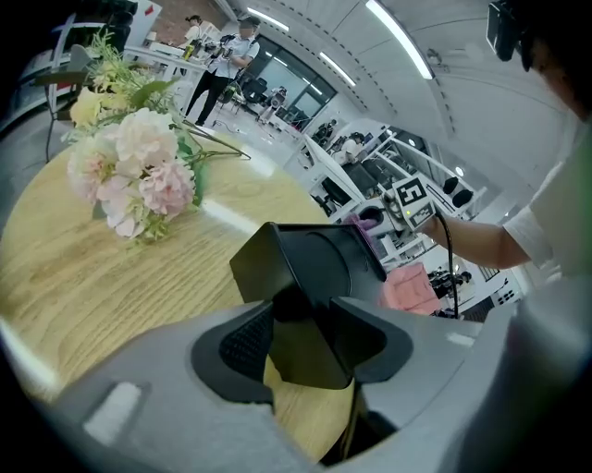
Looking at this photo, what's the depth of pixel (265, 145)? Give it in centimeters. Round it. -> Approximately 257 centimeters.
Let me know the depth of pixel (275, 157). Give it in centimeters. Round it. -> Approximately 253 centimeters.
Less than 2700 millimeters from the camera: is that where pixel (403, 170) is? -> Yes.
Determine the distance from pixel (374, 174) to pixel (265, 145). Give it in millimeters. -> Approximately 2192 millimeters.
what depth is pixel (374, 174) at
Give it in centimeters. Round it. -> Approximately 207 centimeters.
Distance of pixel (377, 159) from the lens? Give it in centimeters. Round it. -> Approximately 243 centimeters.
